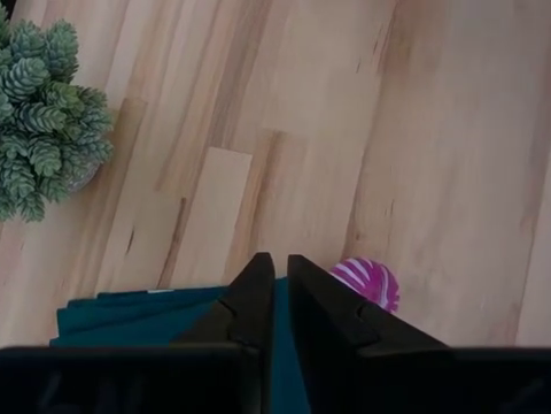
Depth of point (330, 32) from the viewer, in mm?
344 mm

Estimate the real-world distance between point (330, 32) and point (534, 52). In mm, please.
169 mm

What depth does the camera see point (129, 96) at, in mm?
351 mm

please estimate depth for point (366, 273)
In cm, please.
27.6 cm

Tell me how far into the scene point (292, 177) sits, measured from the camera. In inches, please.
12.9 in

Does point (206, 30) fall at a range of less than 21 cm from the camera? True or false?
false

